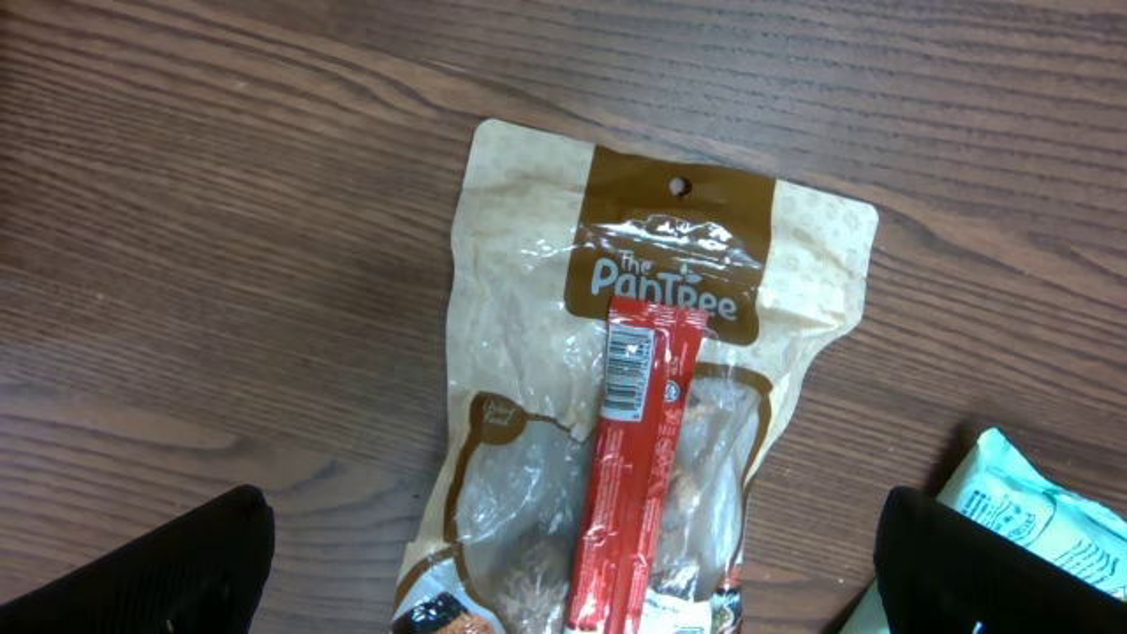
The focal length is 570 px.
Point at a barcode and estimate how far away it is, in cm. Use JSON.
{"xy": [631, 340], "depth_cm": 19.6}
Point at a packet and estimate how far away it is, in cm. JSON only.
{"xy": [592, 222], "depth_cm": 20.3}
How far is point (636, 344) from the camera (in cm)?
19.6
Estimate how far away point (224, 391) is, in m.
0.235
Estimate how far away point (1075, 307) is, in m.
0.225
